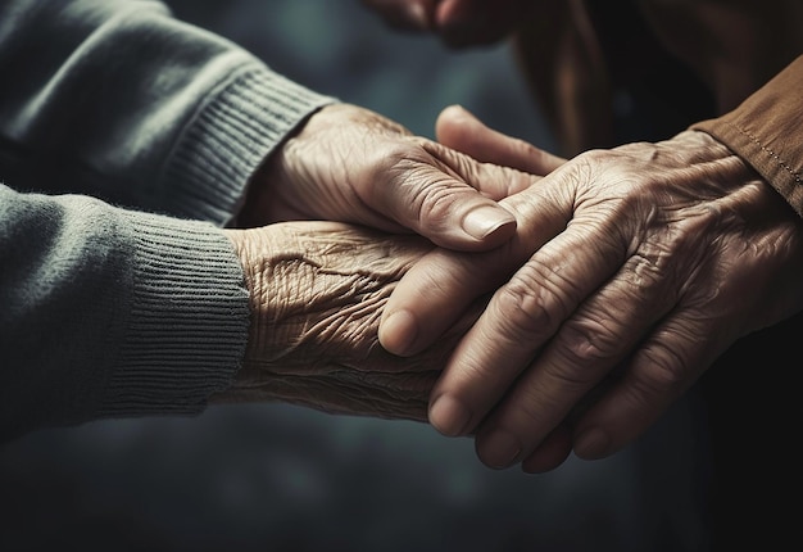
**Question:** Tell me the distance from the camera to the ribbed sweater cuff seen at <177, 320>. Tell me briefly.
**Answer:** Maybe 0.601 metres.

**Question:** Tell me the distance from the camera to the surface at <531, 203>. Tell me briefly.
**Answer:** Maybe 0.635 metres.

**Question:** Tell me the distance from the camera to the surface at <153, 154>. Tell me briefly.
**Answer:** Maybe 0.724 metres.

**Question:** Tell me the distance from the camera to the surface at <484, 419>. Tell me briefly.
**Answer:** Maybe 0.630 metres.

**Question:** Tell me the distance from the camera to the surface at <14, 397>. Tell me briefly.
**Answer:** Maybe 0.572 metres.

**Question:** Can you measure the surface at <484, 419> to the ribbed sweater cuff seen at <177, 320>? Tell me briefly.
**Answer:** Just about 0.138 metres.

